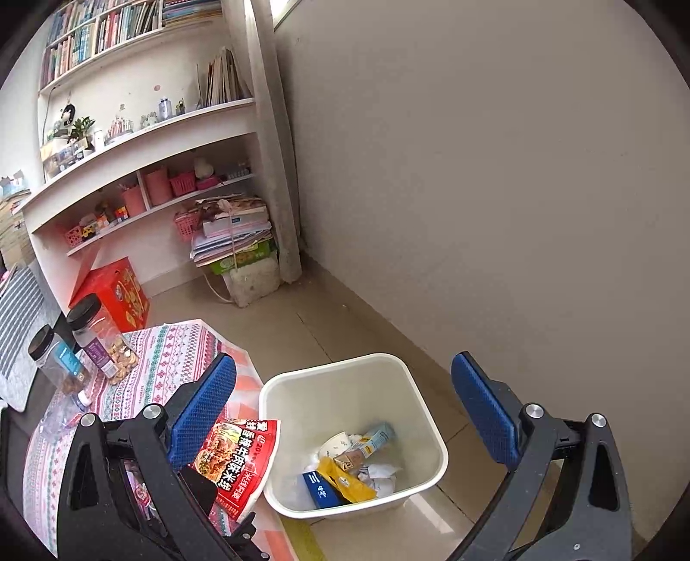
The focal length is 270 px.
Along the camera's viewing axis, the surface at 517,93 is 22.2 cm out.
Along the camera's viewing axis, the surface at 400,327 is 68.3 cm out.
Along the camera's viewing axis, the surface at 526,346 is 35.5 cm out.
